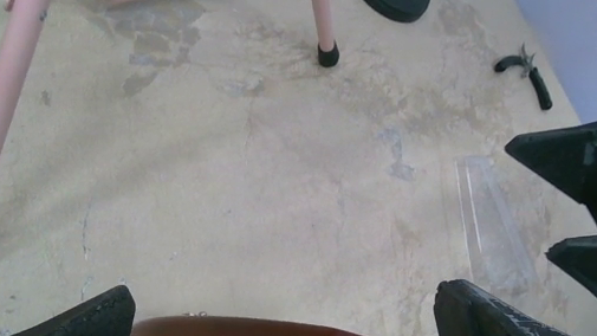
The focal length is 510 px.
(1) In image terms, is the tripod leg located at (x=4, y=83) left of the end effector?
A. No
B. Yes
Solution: B. Yes
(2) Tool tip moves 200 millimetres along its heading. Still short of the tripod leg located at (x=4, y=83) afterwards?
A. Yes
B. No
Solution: B. No
